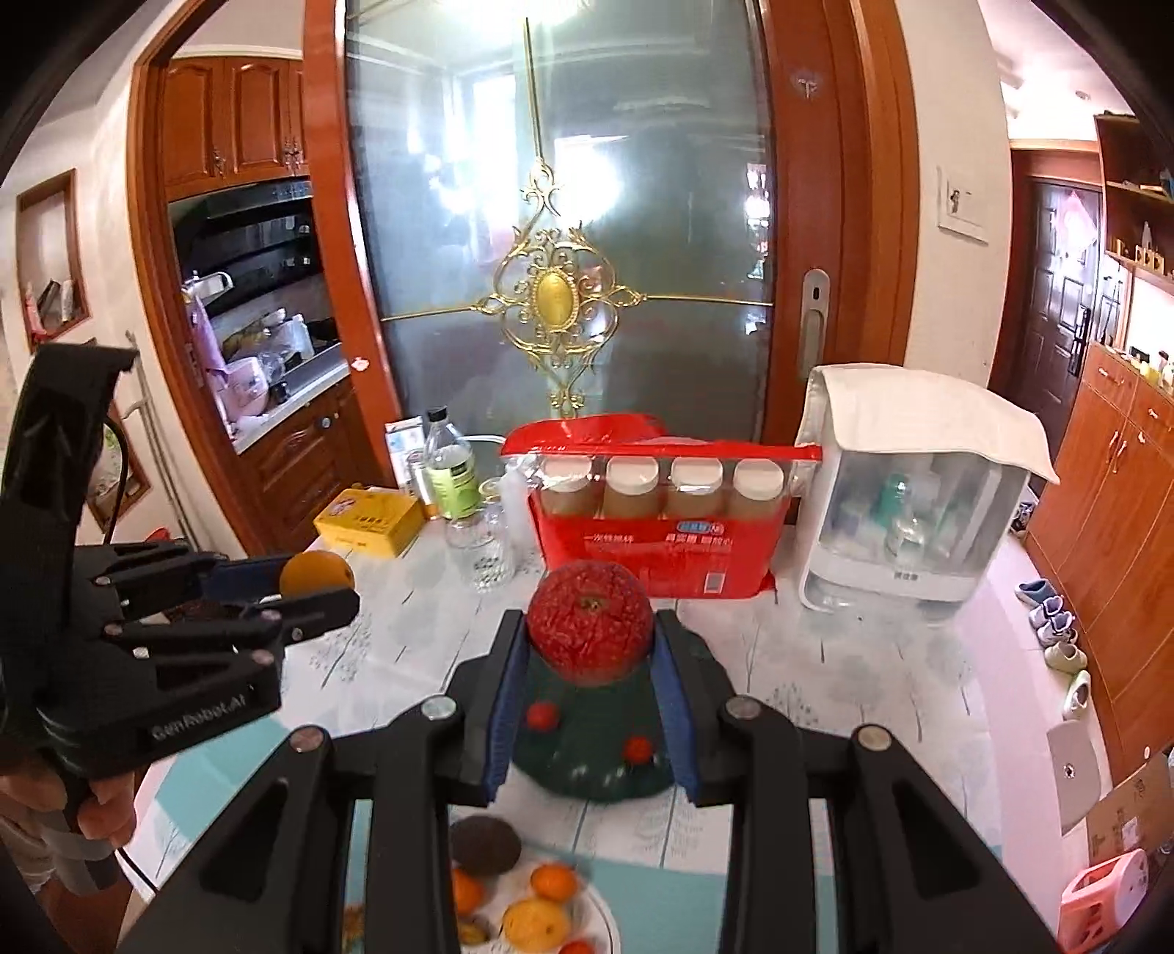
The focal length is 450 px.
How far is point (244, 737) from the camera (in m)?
0.39
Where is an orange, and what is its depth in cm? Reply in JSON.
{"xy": [318, 574], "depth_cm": 16.3}
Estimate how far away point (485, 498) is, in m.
0.67
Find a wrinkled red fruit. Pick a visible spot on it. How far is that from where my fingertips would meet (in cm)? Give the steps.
Where the fingertips would meet: at (592, 628), depth ~ 12.9 cm
Wrinkled red fruit: at (588, 621), depth ~ 10.6 cm
Forward = object depth - fingertip depth = 10.6 - 12.9 = -2.3 cm
Right of the fingertips ~ -0.1 cm
Down from the fingertips ~ -0.8 cm
Straight-line distance = sqrt(forward**2 + right**2 + down**2) = sqrt((-2.3)**2 + (-0.1)**2 + (-0.8)**2) = 2.4 cm
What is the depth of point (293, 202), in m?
1.28
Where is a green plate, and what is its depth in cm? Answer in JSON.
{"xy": [588, 772], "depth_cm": 37.3}
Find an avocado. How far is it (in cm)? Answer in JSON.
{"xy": [484, 844], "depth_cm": 28.1}
